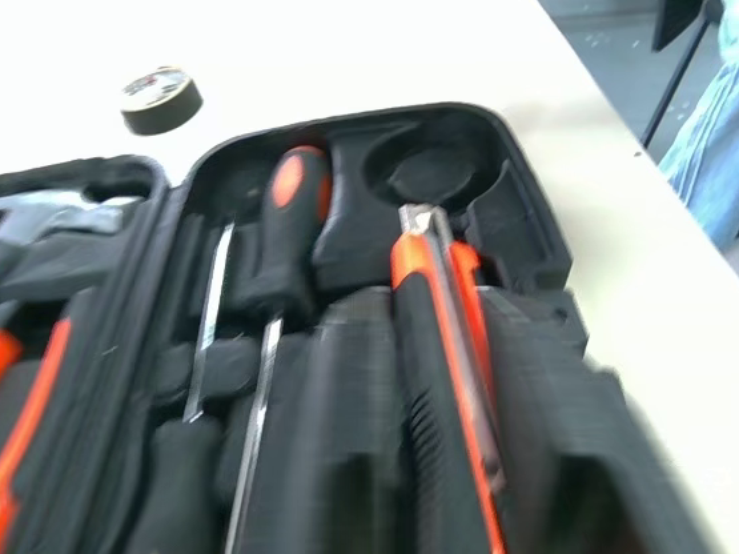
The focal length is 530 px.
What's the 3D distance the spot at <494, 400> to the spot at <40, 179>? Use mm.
~244 mm
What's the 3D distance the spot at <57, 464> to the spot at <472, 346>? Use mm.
~120 mm
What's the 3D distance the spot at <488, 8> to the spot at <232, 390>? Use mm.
~304 mm
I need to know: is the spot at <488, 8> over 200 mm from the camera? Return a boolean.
True
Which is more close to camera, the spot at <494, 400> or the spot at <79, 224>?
The spot at <494, 400>
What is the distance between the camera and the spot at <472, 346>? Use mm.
~88 mm
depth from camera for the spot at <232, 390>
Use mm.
~156 mm
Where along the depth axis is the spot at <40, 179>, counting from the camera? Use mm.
~244 mm
